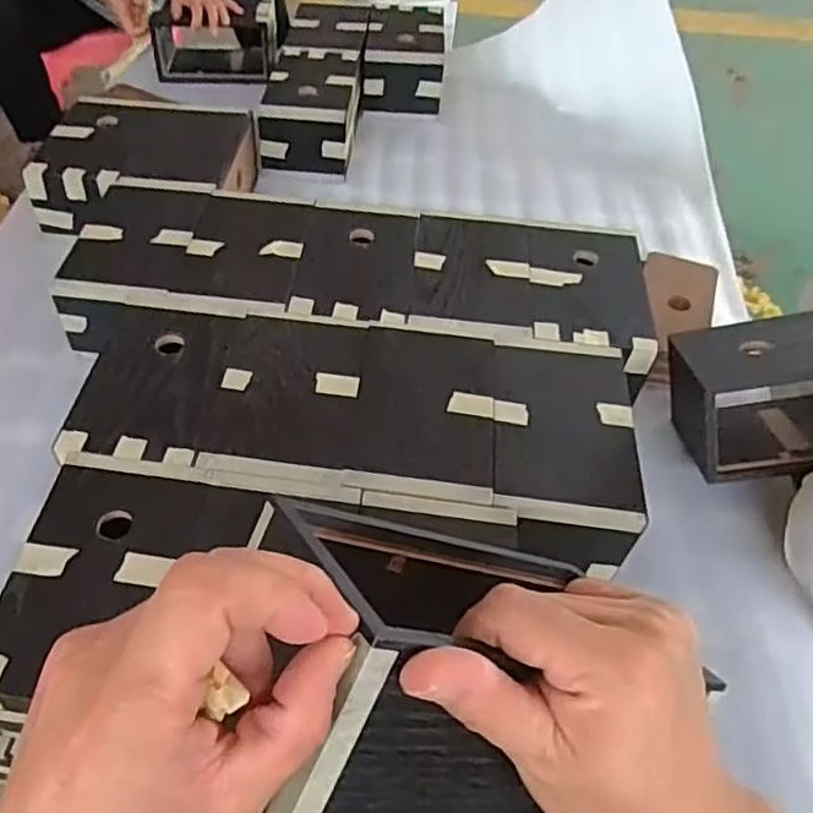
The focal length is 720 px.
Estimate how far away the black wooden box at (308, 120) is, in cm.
119.5
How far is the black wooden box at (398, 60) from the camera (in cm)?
133.3
